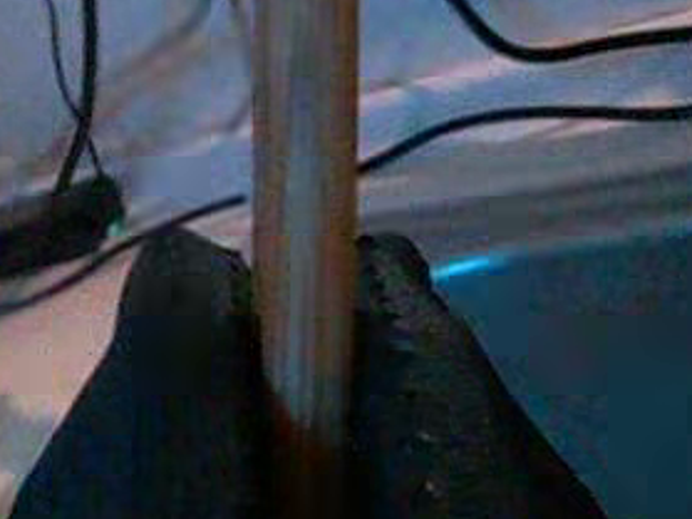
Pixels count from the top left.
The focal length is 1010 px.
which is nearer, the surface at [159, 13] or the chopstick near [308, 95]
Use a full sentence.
In this photo, of the surface at [159, 13] and the chopstick near [308, 95], the one closer to the camera is the chopstick near [308, 95].
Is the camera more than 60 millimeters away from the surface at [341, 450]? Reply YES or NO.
YES
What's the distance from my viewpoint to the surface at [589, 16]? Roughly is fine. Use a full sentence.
Looking through the camera, the surface at [589, 16] is about 431 millimeters away.
